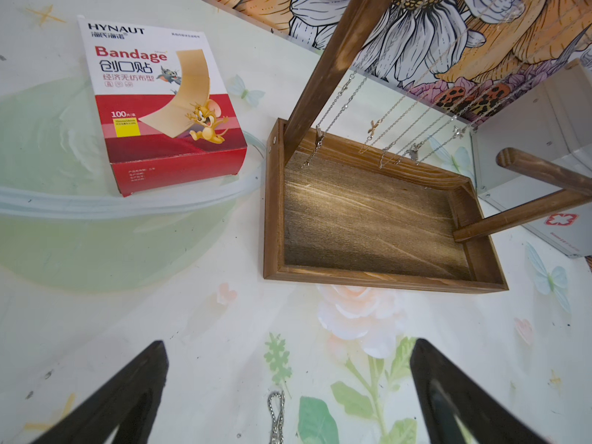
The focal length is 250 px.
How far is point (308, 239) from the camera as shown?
0.260m

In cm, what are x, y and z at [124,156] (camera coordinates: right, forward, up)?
(-12.2, 17.3, 4.4)

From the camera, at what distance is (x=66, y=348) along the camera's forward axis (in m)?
0.161

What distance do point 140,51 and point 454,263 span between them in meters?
0.415

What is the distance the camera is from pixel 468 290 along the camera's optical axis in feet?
0.982

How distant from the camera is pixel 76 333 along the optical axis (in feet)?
0.543

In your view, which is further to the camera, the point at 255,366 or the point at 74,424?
the point at 255,366

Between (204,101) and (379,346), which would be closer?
(204,101)

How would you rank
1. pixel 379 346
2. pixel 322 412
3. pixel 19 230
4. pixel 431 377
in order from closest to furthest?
1. pixel 431 377
2. pixel 19 230
3. pixel 322 412
4. pixel 379 346

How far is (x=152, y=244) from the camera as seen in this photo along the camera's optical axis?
0.202 m

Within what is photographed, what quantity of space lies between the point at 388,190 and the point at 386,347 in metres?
0.181

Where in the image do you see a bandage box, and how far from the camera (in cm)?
[160, 103], 19.7 cm

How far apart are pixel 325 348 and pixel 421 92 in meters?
0.497

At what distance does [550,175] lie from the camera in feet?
0.680

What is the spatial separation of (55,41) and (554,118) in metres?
0.617

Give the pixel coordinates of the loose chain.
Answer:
[276,415]

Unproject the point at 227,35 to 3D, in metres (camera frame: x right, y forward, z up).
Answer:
(-0.091, 0.322, 0.232)

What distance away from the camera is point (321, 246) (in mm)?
264

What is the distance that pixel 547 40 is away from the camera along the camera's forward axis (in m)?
0.407
